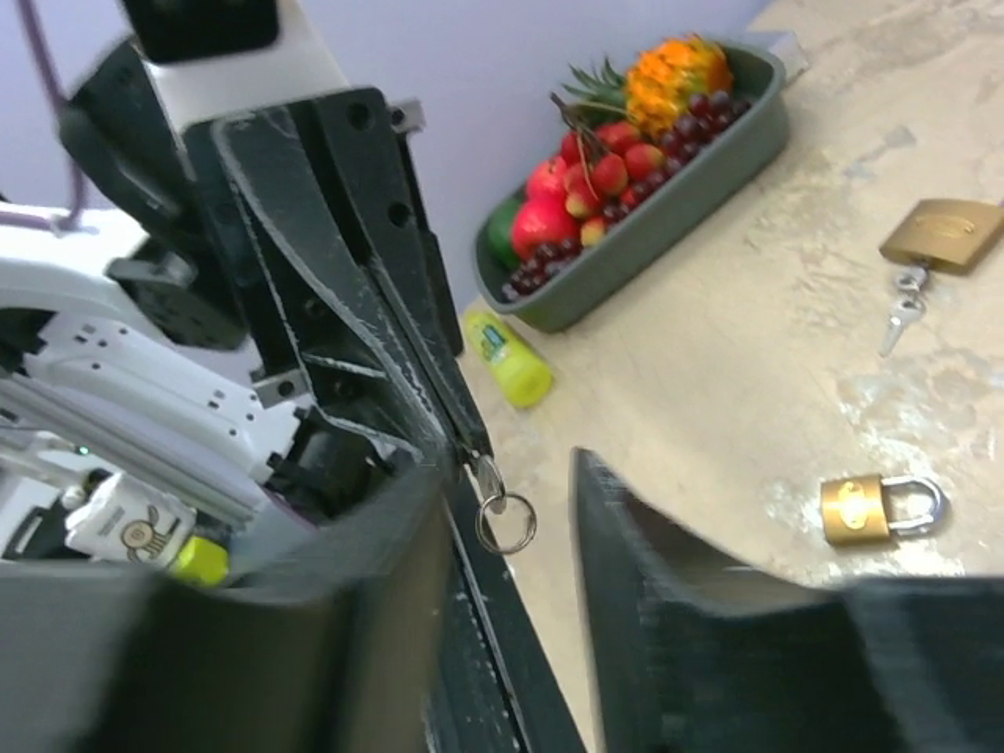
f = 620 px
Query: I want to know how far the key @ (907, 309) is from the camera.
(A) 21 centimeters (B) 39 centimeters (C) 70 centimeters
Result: (B)
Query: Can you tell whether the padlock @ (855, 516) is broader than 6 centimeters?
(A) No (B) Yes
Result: (A)
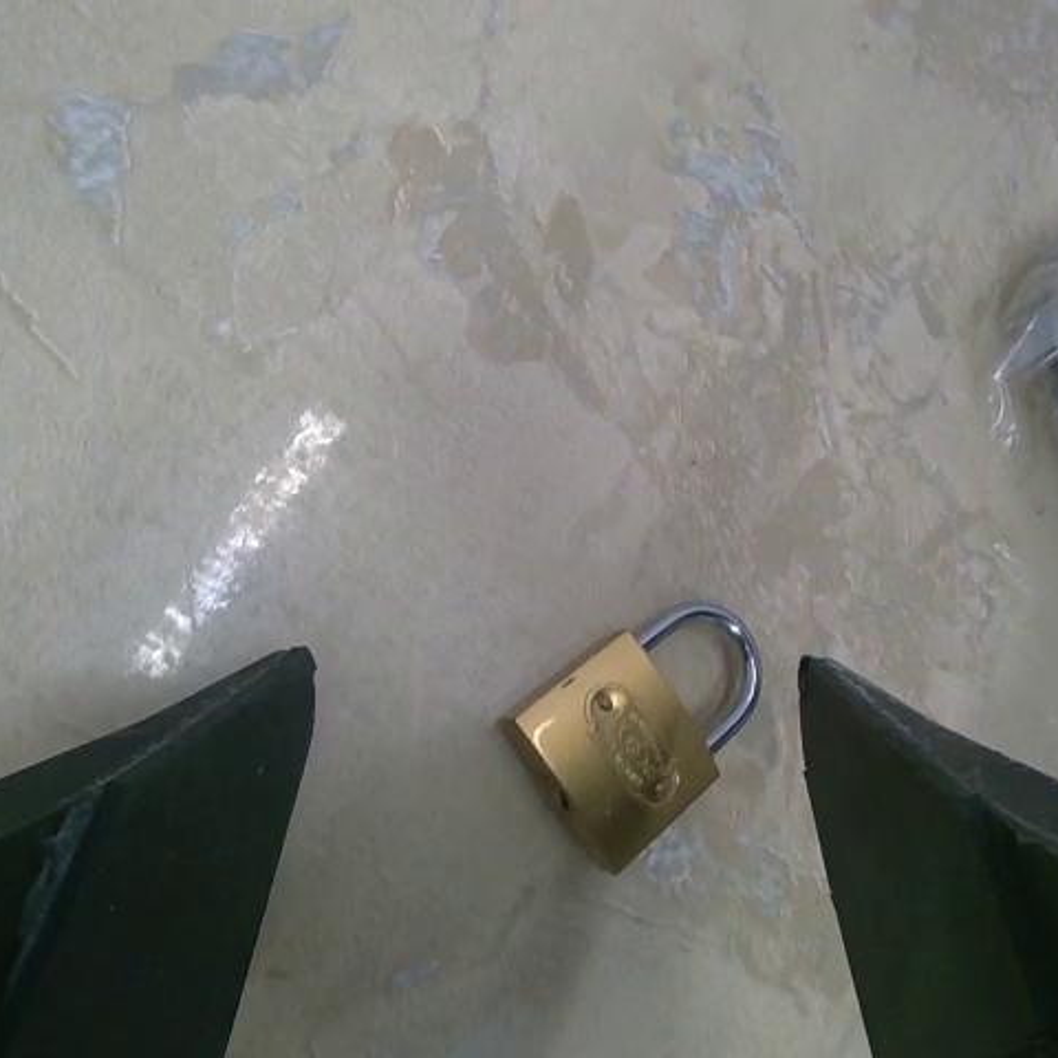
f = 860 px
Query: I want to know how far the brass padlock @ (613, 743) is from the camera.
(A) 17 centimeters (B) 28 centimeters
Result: (A)
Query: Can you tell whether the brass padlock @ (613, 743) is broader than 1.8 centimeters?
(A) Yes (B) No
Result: (A)
